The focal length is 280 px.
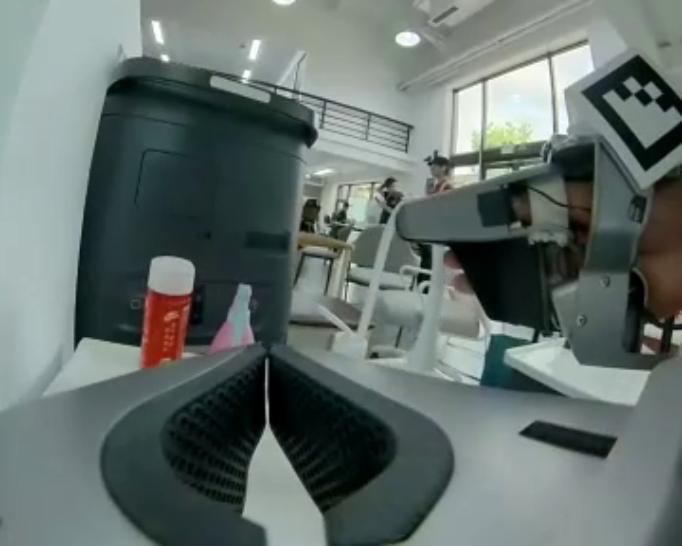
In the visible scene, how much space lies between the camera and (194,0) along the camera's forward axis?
3.60 m

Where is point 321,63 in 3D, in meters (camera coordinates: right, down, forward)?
(-0.221, -4.691, 5.460)

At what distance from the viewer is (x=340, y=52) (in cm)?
547.6

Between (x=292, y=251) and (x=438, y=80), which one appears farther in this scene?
(x=438, y=80)

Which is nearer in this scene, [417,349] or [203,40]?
[417,349]

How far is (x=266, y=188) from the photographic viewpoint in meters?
0.61

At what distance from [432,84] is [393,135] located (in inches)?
65.51

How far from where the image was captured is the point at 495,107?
5.30 m

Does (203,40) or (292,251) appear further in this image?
(203,40)

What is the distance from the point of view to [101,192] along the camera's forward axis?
39.9cm

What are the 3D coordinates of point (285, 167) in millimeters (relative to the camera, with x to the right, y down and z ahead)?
(-125, -246, 633)

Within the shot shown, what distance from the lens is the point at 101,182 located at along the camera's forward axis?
0.40 metres

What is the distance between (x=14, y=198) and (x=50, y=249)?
12.6 cm

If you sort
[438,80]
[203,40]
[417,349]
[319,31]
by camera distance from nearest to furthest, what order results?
[417,349]
[203,40]
[319,31]
[438,80]

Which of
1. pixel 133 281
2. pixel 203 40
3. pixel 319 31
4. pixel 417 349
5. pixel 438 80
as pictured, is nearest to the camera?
pixel 417 349

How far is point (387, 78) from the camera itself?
20.436 ft

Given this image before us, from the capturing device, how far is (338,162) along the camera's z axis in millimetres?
6530

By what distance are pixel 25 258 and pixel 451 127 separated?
7661 mm

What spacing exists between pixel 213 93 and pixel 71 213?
1.112ft

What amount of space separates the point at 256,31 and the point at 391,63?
135.30 inches

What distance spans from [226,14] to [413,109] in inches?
201.46

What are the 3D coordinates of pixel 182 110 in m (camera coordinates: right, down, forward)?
(-0.298, -0.313, 0.438)

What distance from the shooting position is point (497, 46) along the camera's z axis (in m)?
4.56
